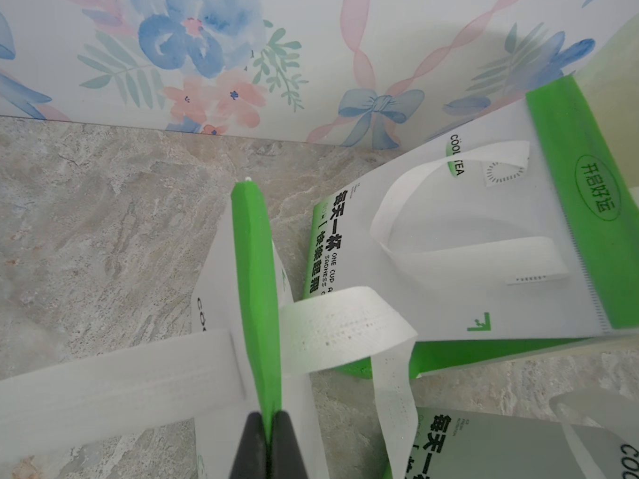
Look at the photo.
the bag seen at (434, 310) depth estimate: 26 cm
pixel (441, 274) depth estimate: 26 cm
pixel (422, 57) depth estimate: 49 cm
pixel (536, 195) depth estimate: 27 cm
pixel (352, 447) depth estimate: 35 cm
